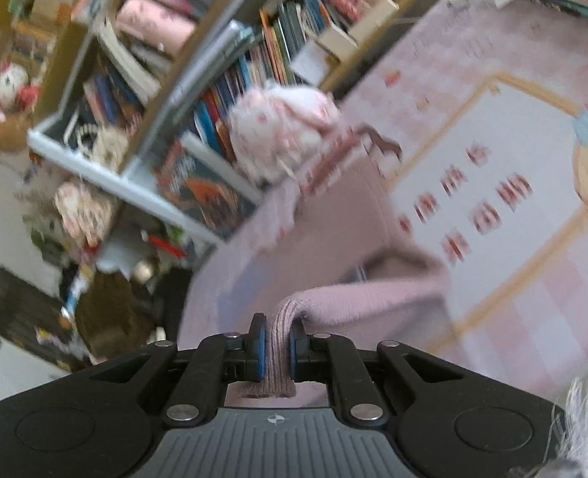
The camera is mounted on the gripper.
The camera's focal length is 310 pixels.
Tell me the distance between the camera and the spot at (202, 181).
Depth: 668 mm.
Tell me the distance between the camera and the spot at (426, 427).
Depth: 49 mm.
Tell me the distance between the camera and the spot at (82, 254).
Depth: 906 mm.
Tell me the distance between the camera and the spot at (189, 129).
Depth: 702 mm.
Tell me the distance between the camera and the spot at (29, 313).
Depth: 1522 mm.
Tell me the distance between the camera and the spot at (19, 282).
Depth: 1335 mm.
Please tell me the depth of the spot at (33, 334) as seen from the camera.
That's 1666 mm.
